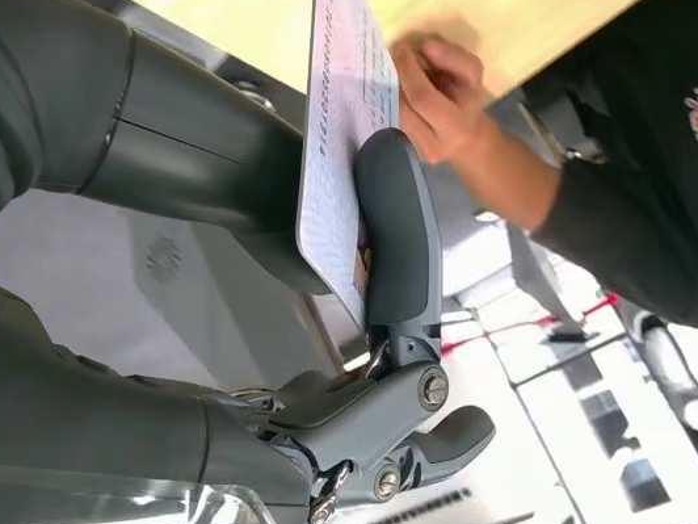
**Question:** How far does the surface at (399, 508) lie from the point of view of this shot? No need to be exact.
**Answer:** About 187 inches.

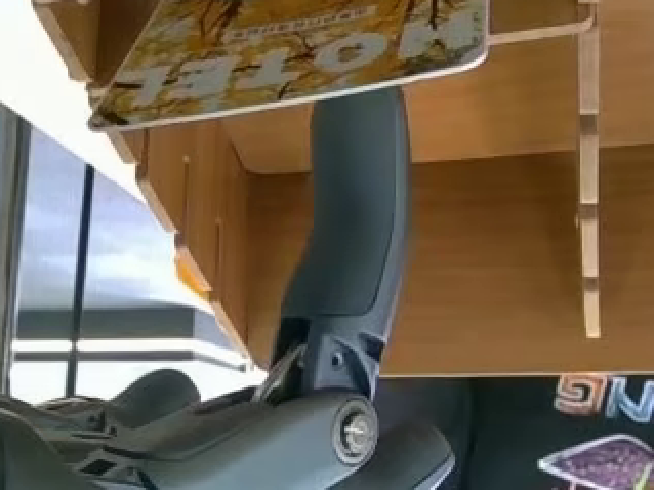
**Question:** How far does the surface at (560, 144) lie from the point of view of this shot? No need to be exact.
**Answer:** About 9 inches.

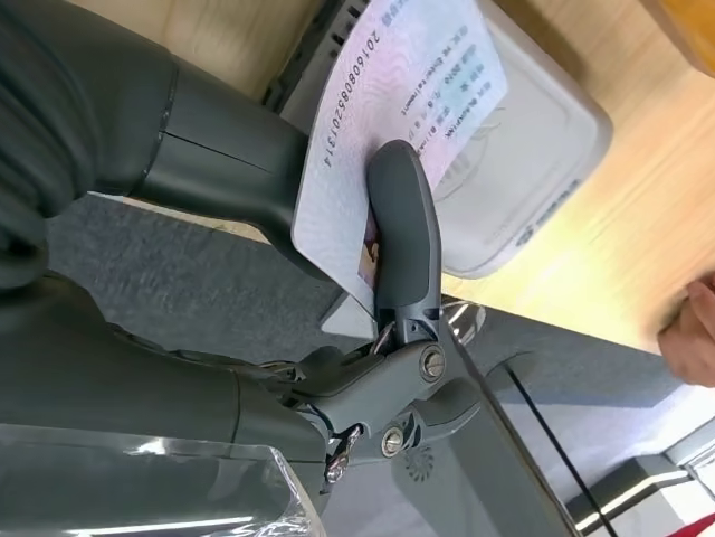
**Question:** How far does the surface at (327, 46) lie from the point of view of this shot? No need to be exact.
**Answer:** About 5 inches.

